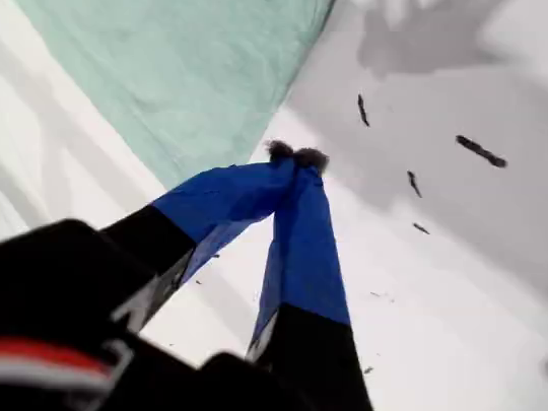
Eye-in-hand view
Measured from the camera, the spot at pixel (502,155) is 17.5 cm away.
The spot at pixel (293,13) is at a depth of 20.9 cm.
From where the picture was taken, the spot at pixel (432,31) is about 17.7 cm away.
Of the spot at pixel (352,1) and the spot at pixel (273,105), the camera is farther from the spot at pixel (273,105).
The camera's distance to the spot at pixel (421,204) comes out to 20.3 cm.
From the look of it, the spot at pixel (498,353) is 20.5 cm from the camera.
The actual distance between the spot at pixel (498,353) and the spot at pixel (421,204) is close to 7.0 cm.
